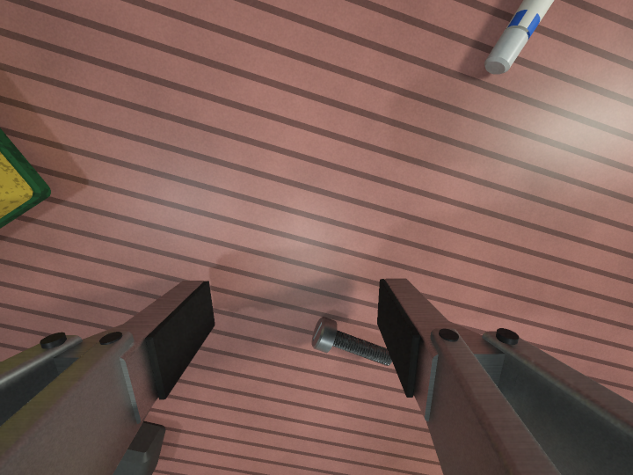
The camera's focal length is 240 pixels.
[INFO] Euclidean distance the bolt at (346, 342) to pixel (77, 113): 150 millimeters
[INFO] pixel (207, 380) vs pixel (491, 133) depth delta: 28 millimeters
[INFO] estimated depth of the bolt at (346, 342): 114 millimeters
